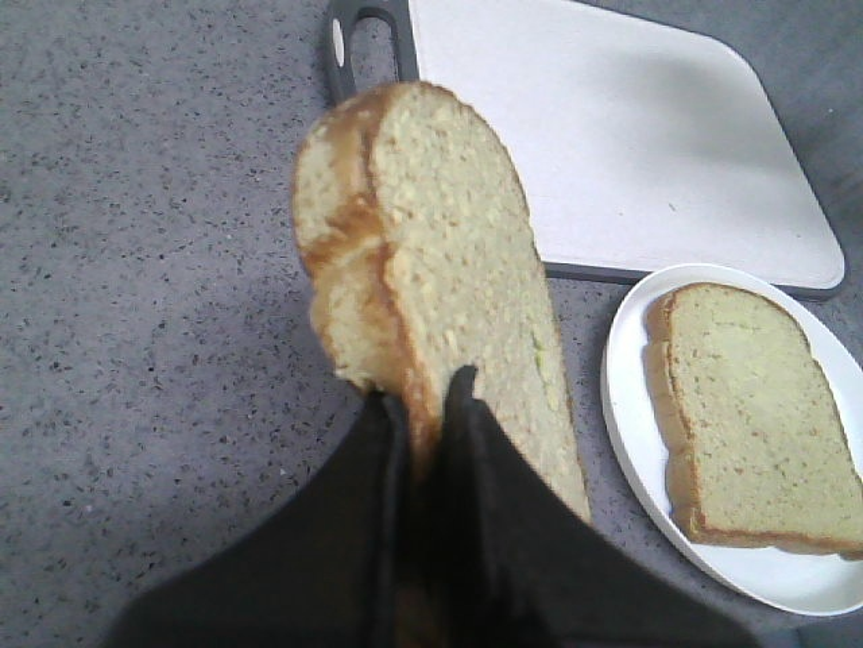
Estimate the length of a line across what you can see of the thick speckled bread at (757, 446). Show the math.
Actual size ~ 13.8 cm
Edges: (729, 288), (775, 545)
Apparent size = sqrt((775 - 729)**2 + (545 - 288)**2) = 261 px
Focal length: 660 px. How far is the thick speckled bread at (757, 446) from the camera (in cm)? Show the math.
Depth = focal length * actual size / apparent size = 660 * 13.8 / 261 = 34.9 cm
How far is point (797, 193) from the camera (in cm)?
48.1
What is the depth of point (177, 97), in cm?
33.8
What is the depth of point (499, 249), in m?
0.155
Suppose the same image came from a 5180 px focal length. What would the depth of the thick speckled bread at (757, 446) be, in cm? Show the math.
Depth = focal length * actual size / apparent size = 5180 * 13.8 / 261 = 273.9 cm
